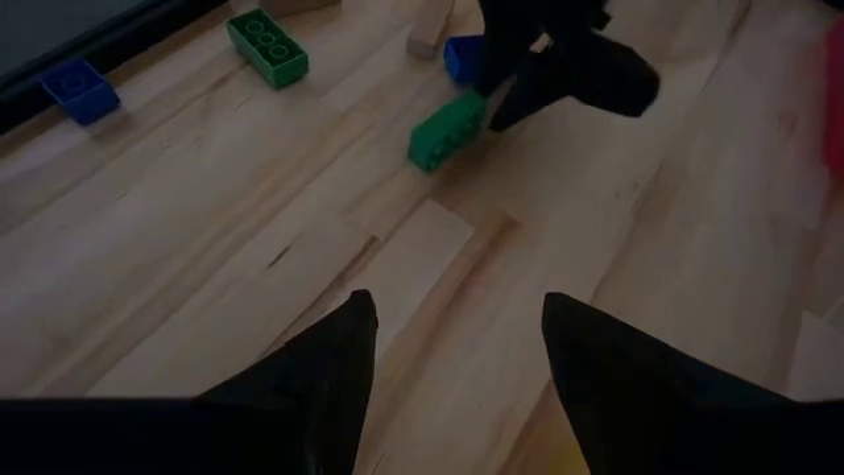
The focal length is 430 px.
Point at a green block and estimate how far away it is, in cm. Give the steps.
Location: (273, 53)
Opposite edges: (251, 62), (283, 31)
Size in the image = sqrt((283 - 251)^2 + (62 - 31)^2) = 45 px
Real size ≈ 3.6 cm
Distance from the camera = focal length * real size / size in the image = 430 * 3.6 / 45 = 34.4 cm
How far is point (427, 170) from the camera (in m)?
0.322
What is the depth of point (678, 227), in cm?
33.3
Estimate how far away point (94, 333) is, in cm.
24.2
